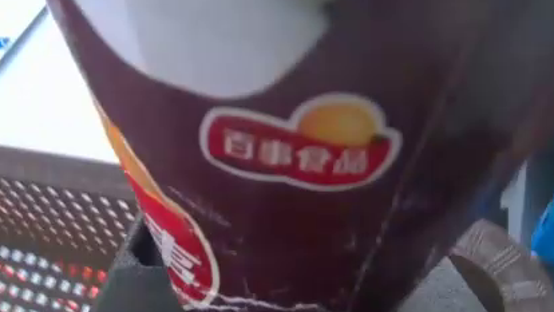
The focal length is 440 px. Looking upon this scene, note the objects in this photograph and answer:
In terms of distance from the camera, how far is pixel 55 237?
25.0 cm

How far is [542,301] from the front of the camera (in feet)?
0.55

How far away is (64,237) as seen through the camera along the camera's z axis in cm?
24.7

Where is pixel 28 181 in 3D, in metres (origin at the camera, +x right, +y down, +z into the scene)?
(-0.129, 0.013, 0.218)

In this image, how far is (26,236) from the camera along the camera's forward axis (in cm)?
25.7

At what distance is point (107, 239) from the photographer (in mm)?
237

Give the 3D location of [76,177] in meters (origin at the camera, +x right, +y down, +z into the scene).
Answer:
(-0.102, 0.011, 0.216)

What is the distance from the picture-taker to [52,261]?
265 mm

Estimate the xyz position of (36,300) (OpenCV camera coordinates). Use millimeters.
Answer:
(-145, 87, 252)

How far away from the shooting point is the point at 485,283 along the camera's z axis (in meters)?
0.17

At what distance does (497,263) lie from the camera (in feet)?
0.57

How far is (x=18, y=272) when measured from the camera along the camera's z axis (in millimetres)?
262
